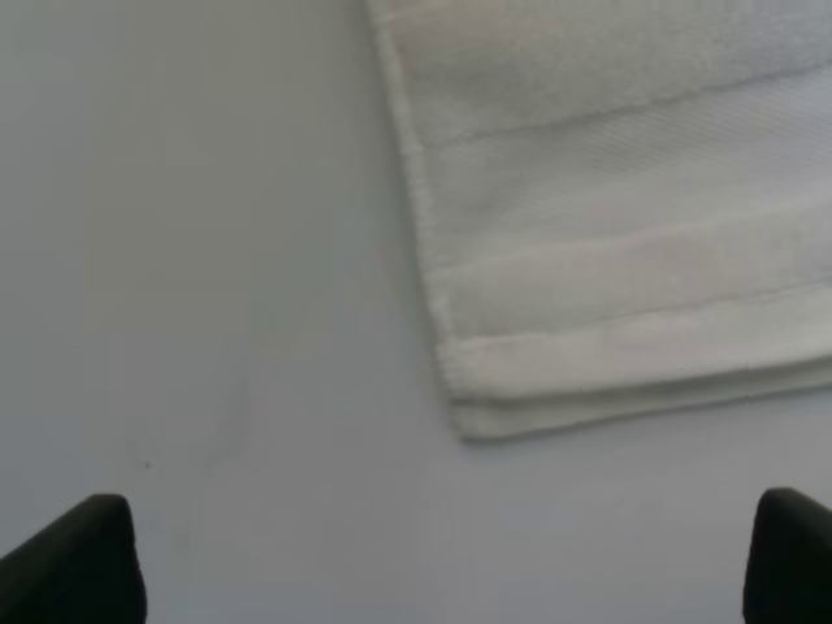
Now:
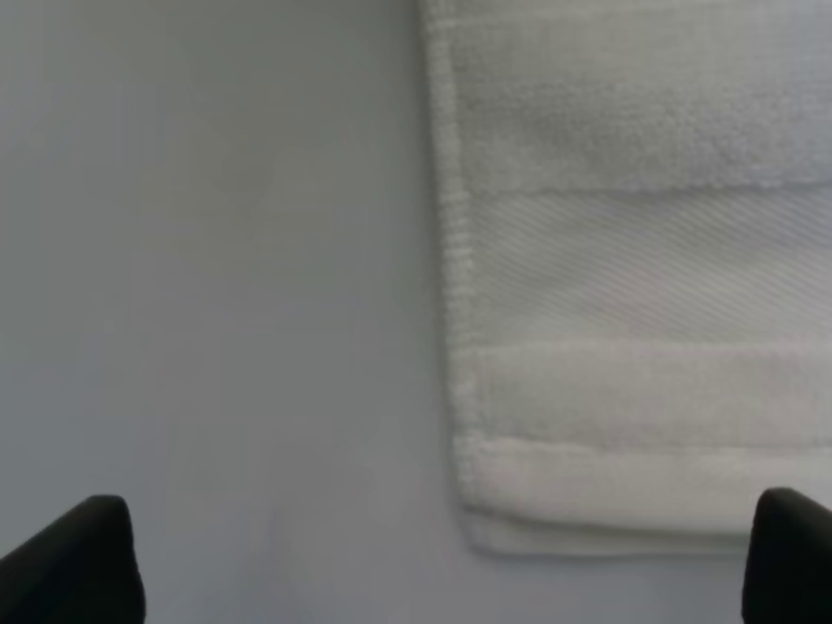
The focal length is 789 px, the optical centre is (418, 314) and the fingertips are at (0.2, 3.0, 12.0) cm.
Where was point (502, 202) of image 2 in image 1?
[447, 148]
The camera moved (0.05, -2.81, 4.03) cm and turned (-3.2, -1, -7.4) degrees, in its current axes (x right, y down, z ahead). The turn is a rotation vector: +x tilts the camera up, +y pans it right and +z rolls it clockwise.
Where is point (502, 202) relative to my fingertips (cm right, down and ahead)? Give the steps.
Same point in image 1: (447, 148)
Lens distortion: small
With the camera's turn undone = (447, 148) rotated by (3.2, 1, 7.4) degrees = (486, 107)
Shift in y = 107 - 202 = -95 px
Pixels from centre = 107 - 314 = -207 px
Depth = (focal length * move down - pixels from centre * move ahead) / shift = (789 * (-2.81) - (-207) * 4.03) / (-95) = (-2217.09 - (-834.21)) / (-95) = -1382.88 / (-95) = 14.6 cm
Right of the camera = (x - centre x) * depth / focal length = (502 - 418) * 14.6 / 789 = 1.6 cm
Down from the camera = (y - centre y) * depth / focal length = (202 - 314) * 14.6 / 789 = -2.1 cm
Offset = (right, down, depth) - fingertips = (1.6, -2.1, 14.6) - (0.2, 3.0, 12.0) = (1.4, -5.1, 2.6) cm
Would closing now pinch that exact spot? no
